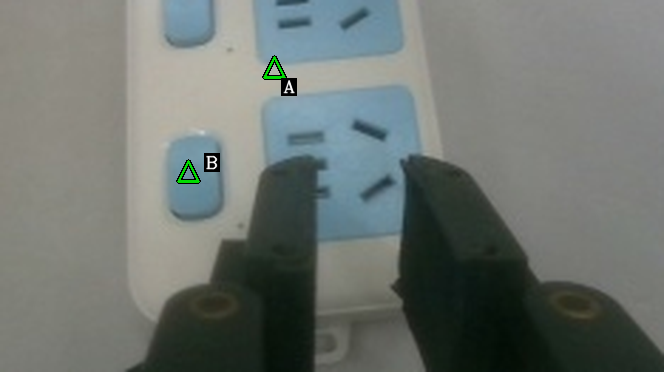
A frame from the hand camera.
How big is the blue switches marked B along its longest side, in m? About 0.019 metres.
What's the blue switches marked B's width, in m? About 0.013 metres.
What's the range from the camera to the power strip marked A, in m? About 0.144 metres.
